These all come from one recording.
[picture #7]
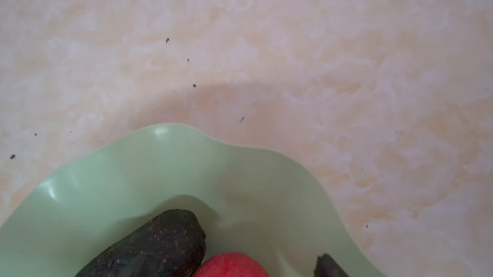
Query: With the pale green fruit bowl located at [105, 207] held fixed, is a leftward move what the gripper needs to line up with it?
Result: yes
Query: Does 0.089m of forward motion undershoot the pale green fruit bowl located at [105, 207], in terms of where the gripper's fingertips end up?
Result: no
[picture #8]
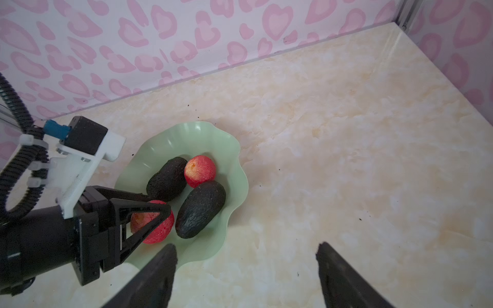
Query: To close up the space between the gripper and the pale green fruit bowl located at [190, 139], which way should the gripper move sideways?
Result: left
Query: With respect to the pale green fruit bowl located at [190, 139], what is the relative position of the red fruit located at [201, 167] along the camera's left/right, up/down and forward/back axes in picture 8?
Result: right by 0.029m; down by 0.046m; back by 0.037m
